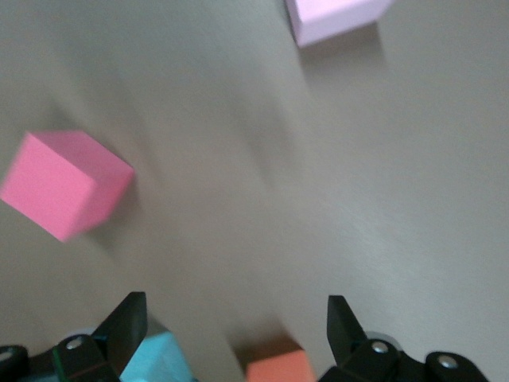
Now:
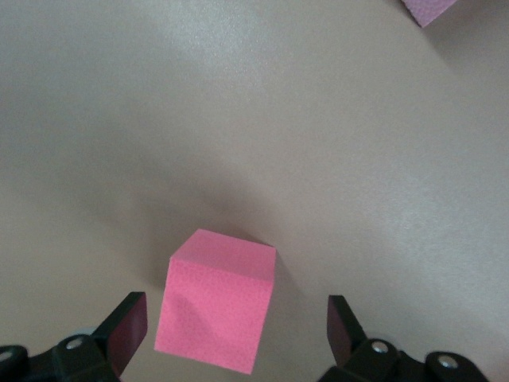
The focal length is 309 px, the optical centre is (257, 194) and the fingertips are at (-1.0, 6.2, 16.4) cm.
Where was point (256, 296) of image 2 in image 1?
[81, 186]
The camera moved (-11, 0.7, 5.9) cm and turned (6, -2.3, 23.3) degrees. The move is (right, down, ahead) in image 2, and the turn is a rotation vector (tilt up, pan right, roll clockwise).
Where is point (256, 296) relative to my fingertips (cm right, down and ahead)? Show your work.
In image 1: (81, 186)
Lens distortion: small
Corrected for the turn = (81, 186) rotated by (-6, 2.3, -23.3) degrees = (112, 285)
Shift in x = 112 - 256 = -144 px
Pixels from centre = 112 - 257 = -145 px
Depth = (focal length × move right - pixels from centre × move ahead) / shift = (309 × (-11) - (-145) × 5.9) / (-144) = (-3399 - (-855.5)) / (-144) = -2543.5 / (-144) = 17.7 cm
Right of the camera = (x - centre x) × depth / focal length = (256 - 257) × 17.7 / 309 = -0.1 cm
Down from the camera = (y - centre y) × depth / focal length = (296 - 194) × 17.7 / 309 = 5.8 cm
Offset = (right, down, depth) - fingertips = (-0.1, 5.8, 17.7) - (-1.0, 6.2, 16.4) = (0.9, -0.4, 1.3) cm
Between the fingers? maybe
